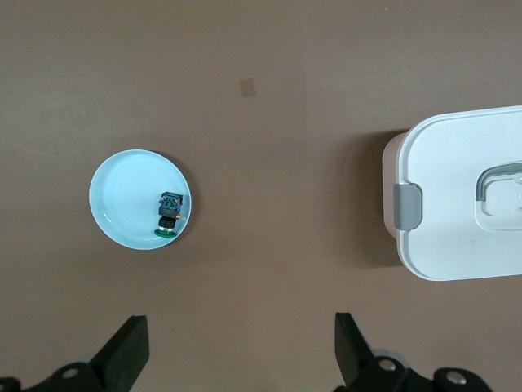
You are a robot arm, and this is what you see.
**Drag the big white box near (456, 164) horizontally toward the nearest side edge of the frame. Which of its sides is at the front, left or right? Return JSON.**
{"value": "right"}

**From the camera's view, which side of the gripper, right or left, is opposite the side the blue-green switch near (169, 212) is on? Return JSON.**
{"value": "right"}

